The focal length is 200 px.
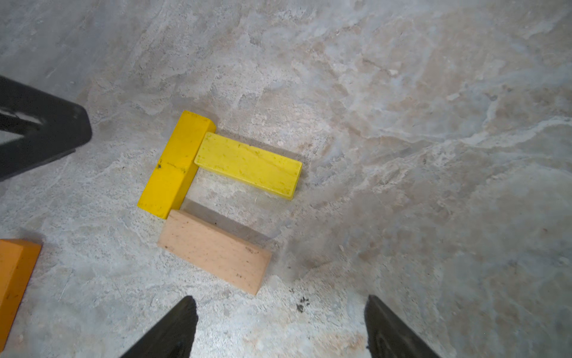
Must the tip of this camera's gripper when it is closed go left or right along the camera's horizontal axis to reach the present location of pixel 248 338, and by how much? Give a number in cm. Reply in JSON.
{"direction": "left", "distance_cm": 2.3}

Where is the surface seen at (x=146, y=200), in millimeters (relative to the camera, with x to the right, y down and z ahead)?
(-113, 9, 175)

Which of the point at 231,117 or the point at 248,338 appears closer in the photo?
the point at 248,338

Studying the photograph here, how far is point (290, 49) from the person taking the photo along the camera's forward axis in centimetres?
20.7

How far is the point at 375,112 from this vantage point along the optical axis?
183mm

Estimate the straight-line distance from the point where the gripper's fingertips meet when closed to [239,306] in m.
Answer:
0.085

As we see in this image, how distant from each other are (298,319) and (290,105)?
0.175m

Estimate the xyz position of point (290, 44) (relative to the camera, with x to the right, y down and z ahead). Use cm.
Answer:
(1.4, -14.0, 20.8)

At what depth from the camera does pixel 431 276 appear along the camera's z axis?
0.153 meters

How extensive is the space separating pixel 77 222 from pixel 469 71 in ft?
1.281

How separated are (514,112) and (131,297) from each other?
0.360 metres

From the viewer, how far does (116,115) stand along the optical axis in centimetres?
21.5

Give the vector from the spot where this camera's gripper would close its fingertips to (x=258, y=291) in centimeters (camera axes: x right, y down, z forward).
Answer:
(-1.5, 2.2, 6.0)

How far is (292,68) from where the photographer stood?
7.95 inches

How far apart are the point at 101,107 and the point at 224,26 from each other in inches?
6.22

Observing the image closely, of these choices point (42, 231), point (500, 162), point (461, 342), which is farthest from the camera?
point (42, 231)

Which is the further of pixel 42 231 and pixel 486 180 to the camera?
pixel 42 231

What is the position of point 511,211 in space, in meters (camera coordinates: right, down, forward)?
(0.182, 0.015, 0.155)

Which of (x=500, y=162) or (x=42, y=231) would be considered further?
(x=42, y=231)

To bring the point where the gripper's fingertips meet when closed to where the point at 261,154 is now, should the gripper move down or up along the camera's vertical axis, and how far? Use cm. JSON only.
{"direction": "up", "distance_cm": 7.8}

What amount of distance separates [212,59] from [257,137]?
0.101 m

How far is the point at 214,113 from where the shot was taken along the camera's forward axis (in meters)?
0.202

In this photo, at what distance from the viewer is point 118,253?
185 millimetres

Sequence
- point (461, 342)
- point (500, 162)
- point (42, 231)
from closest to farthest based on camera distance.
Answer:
point (461, 342) < point (500, 162) < point (42, 231)

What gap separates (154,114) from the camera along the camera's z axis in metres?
0.210

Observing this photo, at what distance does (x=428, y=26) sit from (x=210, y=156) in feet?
0.780

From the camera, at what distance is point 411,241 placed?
159 millimetres
